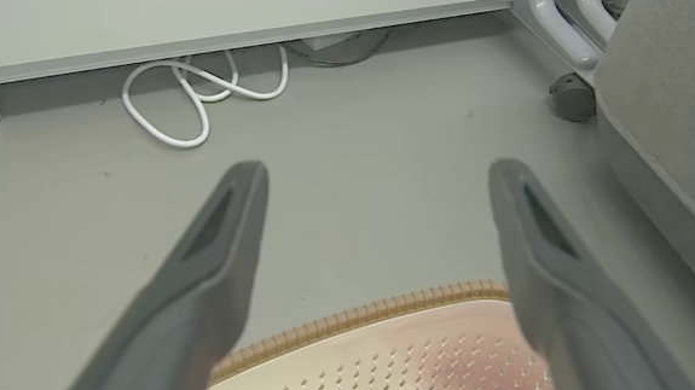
How far from the camera would you say the surface at column 90, row 238 is?
Answer:
58.4 centimetres
Not the pixel distance, the real one: how far is the surface at column 484, row 389 from the basket located at column 349, row 372?
Answer:
11.4 centimetres
How far does the camera sit from the surface at column 484, row 389?
Answer:
44.9 centimetres
